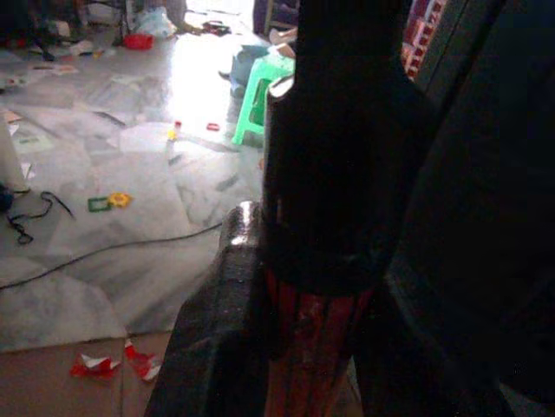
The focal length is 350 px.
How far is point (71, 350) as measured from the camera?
844 mm

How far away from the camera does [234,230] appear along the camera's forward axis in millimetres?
81

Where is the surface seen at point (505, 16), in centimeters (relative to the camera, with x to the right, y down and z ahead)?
(39.0, -33.6, 61.9)

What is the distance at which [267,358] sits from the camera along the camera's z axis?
66 millimetres

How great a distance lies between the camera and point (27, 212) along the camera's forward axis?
1.150 metres

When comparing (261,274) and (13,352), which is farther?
(13,352)

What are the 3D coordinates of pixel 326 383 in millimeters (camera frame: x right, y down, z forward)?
(10, 40, 81)

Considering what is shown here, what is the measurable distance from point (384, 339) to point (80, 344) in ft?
3.245

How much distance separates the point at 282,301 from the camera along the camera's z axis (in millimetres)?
65

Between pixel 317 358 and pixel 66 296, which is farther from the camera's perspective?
pixel 66 296

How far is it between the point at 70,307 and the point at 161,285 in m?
0.231

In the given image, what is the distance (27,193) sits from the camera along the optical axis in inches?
47.95

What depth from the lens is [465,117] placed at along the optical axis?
2.364 feet

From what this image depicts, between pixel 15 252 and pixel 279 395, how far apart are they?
1209 mm

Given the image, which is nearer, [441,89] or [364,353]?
[364,353]

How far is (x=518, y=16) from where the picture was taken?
0.612 m

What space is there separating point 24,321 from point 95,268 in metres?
0.210

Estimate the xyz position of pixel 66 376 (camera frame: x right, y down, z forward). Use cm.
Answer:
(-48.6, 37.9, 80.1)

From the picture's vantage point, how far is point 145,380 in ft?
2.696

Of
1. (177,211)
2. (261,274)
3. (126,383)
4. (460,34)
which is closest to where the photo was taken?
(261,274)

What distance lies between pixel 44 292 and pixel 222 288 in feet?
3.589

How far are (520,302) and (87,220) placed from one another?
1.279m

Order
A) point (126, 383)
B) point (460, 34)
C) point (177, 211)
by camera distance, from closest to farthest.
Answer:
point (460, 34)
point (126, 383)
point (177, 211)
